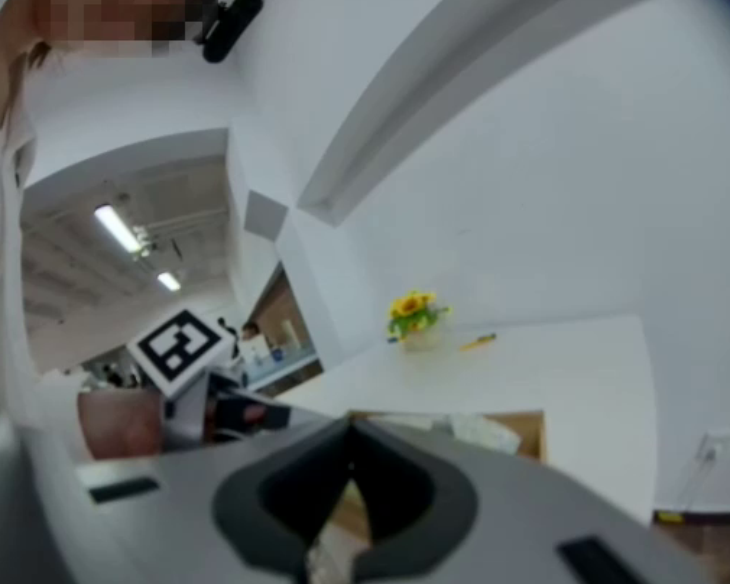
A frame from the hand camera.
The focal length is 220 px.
Q: How far apart, point to point, are the spot at (198, 175) and the spot at (513, 194) in millimetres? Digits only.
A: 3259
Q: Which object, the spot at (242, 258) or the spot at (513, 194), has more distance to the camera?
A: spot at (242, 258)
Q: How much more distant than the spot at (484, 302) is the spot at (201, 178) in millimetres? Digits only.
A: 1691
Q: Looking at this photo, would you say the spot at (198, 175) is nearer to the camera than the spot at (347, 203)? Return a boolean.
A: false
Q: Tell me the distance from the viewpoint to the spot at (479, 152). Give it in millimetres. Digits only.
A: 464
